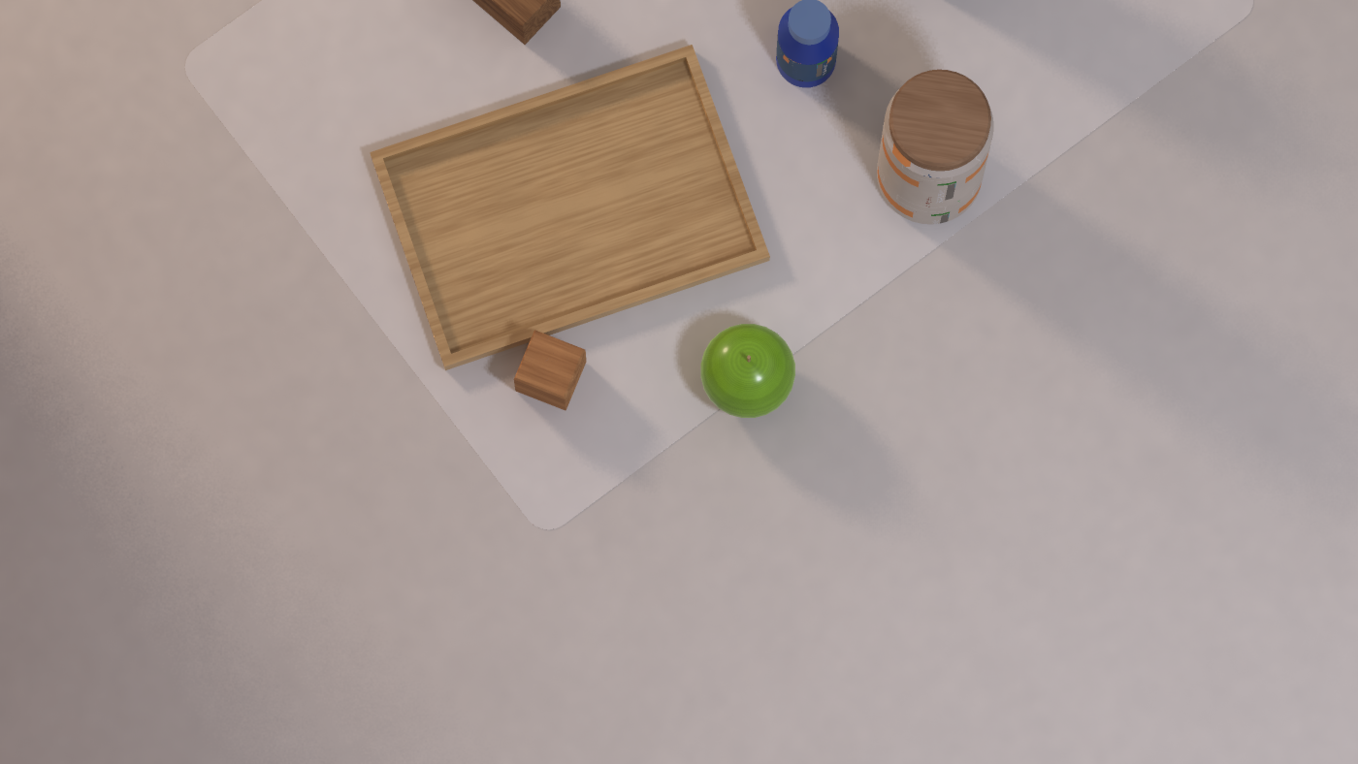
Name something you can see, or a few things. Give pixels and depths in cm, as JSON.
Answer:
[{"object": "block", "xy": [550, 369], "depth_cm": 322.5}, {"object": "bottle", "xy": [807, 44], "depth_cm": 323.5}]

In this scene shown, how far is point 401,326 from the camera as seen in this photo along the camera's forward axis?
10.736 feet

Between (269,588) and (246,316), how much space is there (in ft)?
0.66

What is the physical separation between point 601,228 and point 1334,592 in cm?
58.3

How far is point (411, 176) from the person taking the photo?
329.5 centimetres

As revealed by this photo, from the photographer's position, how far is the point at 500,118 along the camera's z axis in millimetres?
3295

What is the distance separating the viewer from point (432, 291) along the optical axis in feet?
10.74

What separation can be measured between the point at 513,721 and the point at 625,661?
0.09 metres

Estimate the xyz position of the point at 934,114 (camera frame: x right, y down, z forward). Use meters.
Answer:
(0.177, -0.185, 3.156)

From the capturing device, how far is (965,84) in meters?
3.16

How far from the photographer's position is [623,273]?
3.28 meters

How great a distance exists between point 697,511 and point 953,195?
288 millimetres

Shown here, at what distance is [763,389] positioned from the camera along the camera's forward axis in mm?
3205

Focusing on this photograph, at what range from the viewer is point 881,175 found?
10.692 feet

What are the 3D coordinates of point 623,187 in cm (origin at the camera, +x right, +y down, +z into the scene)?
(-4.0, -14.0, 329.3)
